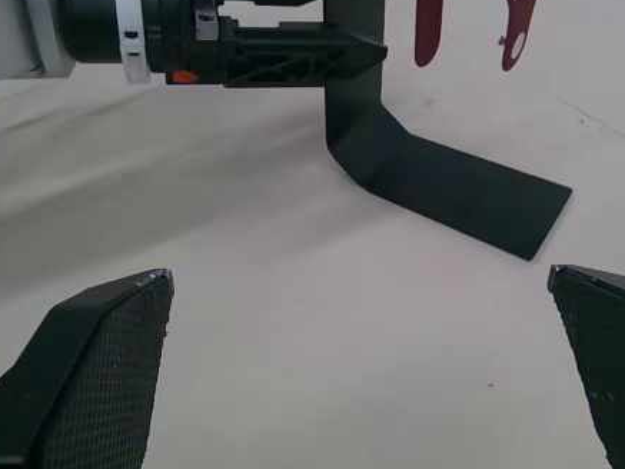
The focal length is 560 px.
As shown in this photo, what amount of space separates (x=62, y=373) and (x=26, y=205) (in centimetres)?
27.9

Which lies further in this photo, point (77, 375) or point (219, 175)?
point (219, 175)

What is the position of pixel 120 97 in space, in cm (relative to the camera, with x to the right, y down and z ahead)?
(-12.8, -9.1, 37.6)

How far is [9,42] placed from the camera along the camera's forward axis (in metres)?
0.233

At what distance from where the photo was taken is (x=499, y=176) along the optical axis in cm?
29.0

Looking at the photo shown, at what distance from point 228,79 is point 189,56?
1.9cm

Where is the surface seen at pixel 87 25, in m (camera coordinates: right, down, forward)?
(-0.095, -0.089, 0.238)

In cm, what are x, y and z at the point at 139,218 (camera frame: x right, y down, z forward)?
(-8.9, -0.8, 29.4)

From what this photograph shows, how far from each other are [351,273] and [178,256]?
84 mm

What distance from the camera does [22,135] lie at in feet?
1.169

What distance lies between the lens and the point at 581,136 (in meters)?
0.312

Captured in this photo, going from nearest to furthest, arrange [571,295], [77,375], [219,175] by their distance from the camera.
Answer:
[77,375] → [571,295] → [219,175]

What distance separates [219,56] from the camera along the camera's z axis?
0.238m

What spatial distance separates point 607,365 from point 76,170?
1.001 ft

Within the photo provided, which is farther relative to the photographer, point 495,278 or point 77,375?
point 495,278

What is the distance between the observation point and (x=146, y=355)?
89 millimetres

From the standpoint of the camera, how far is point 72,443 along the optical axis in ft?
0.205

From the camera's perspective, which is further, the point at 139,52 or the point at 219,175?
the point at 219,175

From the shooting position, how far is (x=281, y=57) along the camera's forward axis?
0.798ft

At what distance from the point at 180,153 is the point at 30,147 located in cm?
9.9

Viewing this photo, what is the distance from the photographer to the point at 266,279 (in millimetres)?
260

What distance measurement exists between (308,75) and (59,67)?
110 mm

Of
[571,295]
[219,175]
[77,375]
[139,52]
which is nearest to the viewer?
[77,375]
